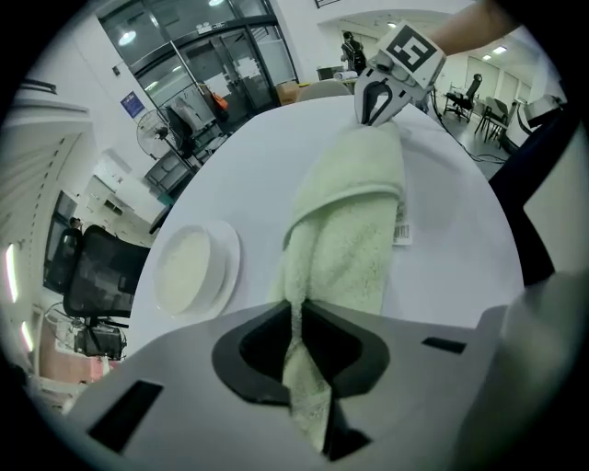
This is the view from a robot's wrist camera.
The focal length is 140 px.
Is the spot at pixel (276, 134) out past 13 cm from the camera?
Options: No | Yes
Yes
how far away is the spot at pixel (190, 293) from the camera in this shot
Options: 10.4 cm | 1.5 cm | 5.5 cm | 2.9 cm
10.4 cm
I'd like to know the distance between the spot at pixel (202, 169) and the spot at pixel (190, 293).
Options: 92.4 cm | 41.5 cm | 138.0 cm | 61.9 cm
41.5 cm
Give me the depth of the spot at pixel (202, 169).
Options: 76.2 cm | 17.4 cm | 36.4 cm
36.4 cm
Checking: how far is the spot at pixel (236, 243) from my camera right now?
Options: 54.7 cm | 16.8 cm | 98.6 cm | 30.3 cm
16.8 cm
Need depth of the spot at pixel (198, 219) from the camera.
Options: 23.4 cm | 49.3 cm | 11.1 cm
23.4 cm
